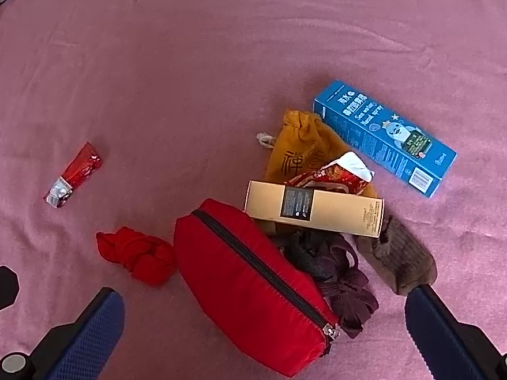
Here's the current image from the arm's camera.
To remove the red plastic snack wrapper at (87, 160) from the shot by discarding one half, right or left, which half goes?
Answer:
left
Placing a thin print of this photo face down on a lightbox and looking down through the paper, which side would the red plastic snack wrapper appear on: left or right?
Answer:
right
